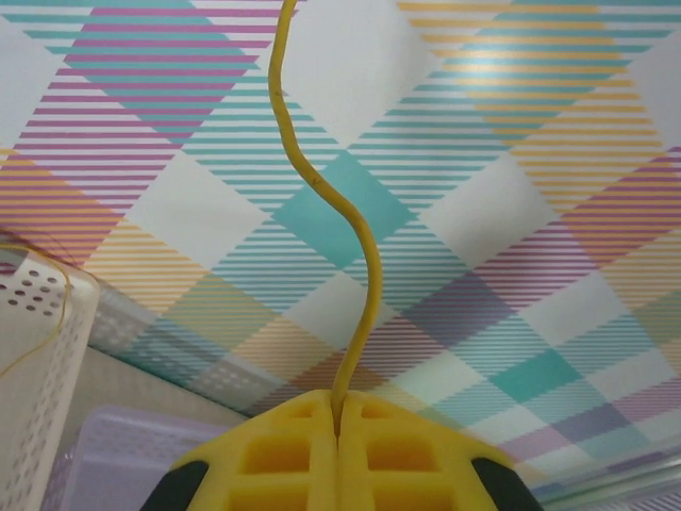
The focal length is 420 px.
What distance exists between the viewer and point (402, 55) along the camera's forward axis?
270 millimetres

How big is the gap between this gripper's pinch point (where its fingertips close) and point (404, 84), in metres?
0.247

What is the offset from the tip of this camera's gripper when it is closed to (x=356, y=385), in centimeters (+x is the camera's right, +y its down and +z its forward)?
(2.7, 12.6, 43.0)

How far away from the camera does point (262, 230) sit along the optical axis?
36.1cm

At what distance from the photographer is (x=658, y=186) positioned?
33.9 centimetres

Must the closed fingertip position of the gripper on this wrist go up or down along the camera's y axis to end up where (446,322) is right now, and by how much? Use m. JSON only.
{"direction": "down", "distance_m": 0.034}

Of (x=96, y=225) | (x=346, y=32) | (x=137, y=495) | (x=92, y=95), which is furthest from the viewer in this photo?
(x=137, y=495)

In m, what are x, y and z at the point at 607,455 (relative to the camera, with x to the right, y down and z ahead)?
(0.446, 0.324, 0.676)

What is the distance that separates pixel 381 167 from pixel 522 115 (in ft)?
0.352

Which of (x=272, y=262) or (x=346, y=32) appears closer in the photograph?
(x=346, y=32)

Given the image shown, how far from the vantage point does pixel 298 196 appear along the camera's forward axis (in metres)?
0.339

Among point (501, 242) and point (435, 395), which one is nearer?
point (501, 242)

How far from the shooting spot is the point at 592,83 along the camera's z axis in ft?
0.929

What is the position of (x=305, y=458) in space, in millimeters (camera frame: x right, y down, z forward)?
(-5, 34, 70)

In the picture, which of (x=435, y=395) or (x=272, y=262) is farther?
(x=435, y=395)

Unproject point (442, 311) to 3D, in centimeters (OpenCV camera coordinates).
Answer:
(11.2, 5.7, 43.4)

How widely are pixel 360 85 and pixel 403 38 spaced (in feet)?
0.129

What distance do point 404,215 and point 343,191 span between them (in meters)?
0.058

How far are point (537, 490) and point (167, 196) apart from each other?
2.700 ft

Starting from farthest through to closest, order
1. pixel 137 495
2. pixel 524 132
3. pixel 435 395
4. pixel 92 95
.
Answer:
pixel 435 395
pixel 137 495
pixel 524 132
pixel 92 95

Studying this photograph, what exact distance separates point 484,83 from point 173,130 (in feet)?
0.723

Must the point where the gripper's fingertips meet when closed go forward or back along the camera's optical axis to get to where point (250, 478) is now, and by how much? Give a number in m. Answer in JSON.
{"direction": "back", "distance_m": 0.034}

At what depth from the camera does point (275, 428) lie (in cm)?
7.3

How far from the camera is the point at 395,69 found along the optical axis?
10.84 inches

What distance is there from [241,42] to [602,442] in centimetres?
74.3

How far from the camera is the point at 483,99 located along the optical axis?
11.40 inches

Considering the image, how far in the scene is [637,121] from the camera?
302 mm
